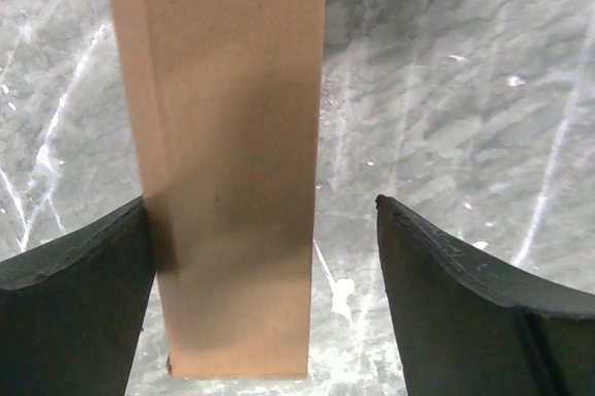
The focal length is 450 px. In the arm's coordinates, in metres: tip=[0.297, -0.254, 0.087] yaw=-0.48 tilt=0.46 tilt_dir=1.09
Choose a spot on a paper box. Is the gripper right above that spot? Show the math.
Paper box: pixel (224, 138)
Going straight down, the gripper lands at: (269, 202)
Gap right in the picture: about -0.010 m
Gap up in the picture: about 0.033 m
Picture right, in the arm's axes = (cos(yaw), sin(yaw)) = (cos(-0.48), sin(-0.48)) = (0.887, -0.462)
Picture up, in the arm's axes = (-sin(yaw), cos(yaw)) = (0.462, 0.887)
Move = gap right * picture right + gap up * picture up = -0.010 * (0.887, -0.462) + 0.033 * (0.462, 0.887) = (0.006, 0.034) m
Target = tip + move = (0.297, -0.254) + (0.006, 0.034) = (0.303, -0.220) m
Distance to move = sqrt(0.006^2 + 0.034^2) = 0.035 m
Lined up (within 0.02 m)? 0.035 >= 0.02, so no
